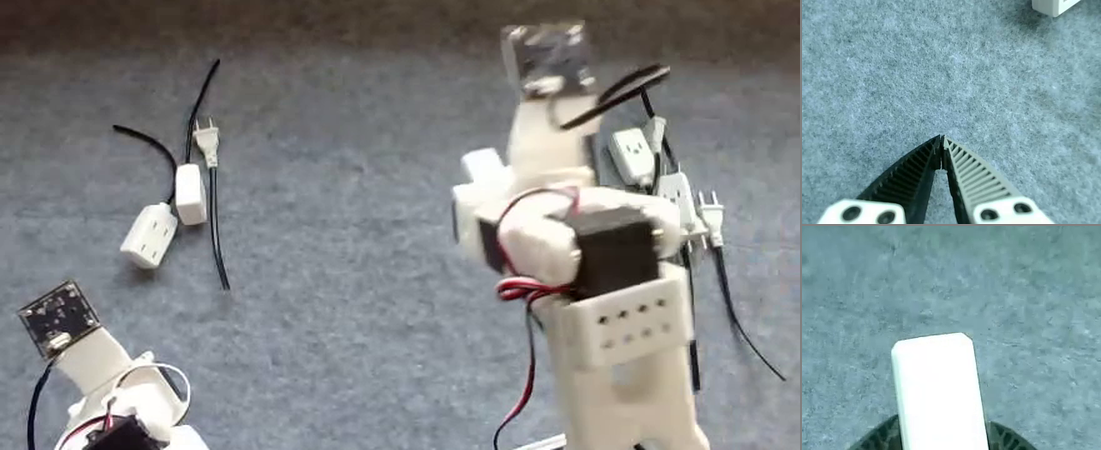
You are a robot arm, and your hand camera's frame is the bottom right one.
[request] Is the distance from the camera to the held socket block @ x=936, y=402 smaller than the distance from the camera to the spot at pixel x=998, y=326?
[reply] yes
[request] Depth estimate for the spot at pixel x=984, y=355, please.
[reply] 11.2 inches, roughly.
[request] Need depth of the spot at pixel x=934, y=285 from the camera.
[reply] Depth: 11.8 inches.
